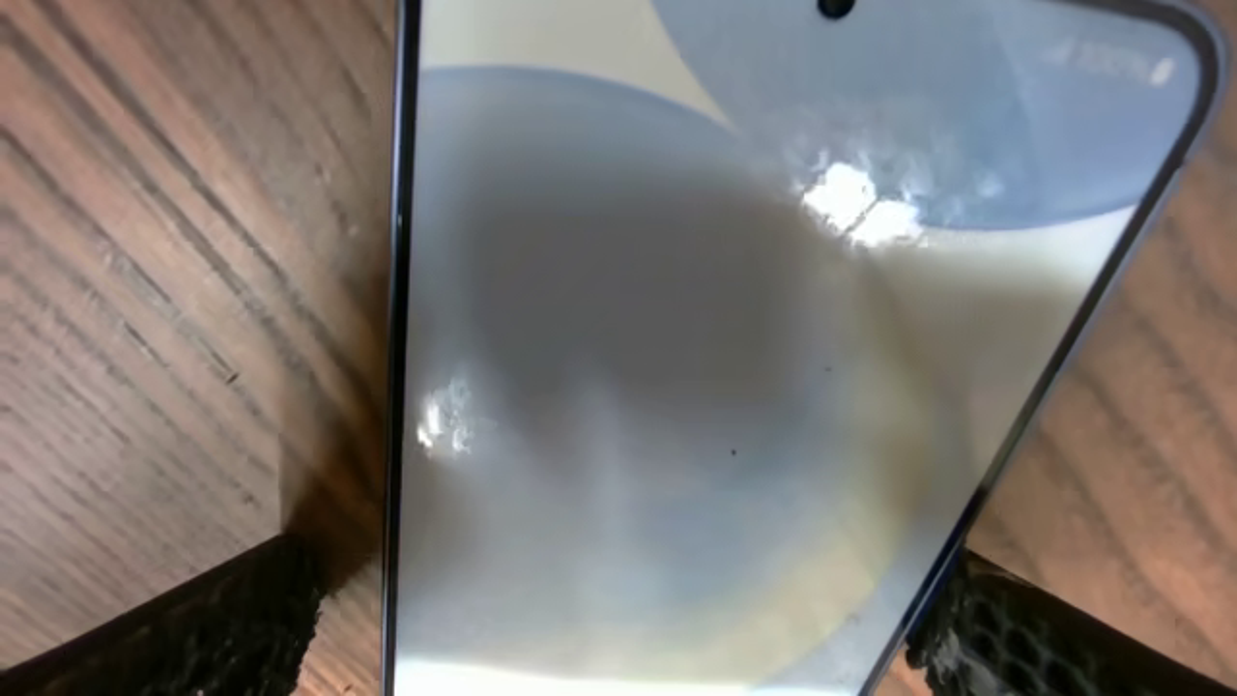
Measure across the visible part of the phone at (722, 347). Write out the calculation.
True size ~ 8.7 cm
Endpoints: (391, 347), (1073, 347)
Apparent size = 1073 - 391 = 682 px
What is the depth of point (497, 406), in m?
0.08
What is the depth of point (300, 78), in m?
0.07
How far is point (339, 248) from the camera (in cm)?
7.3
